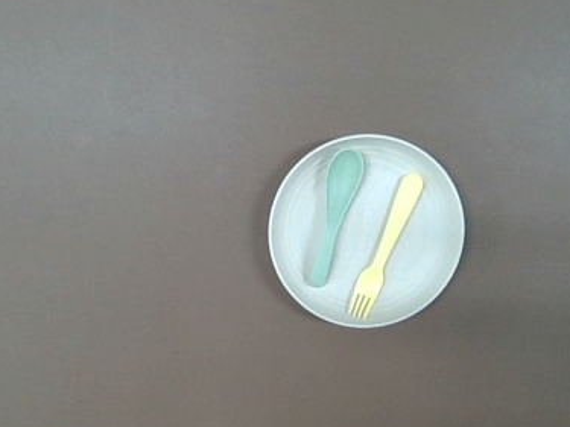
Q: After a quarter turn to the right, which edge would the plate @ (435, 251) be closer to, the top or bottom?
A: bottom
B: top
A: A
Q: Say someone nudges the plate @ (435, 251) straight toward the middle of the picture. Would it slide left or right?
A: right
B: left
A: B
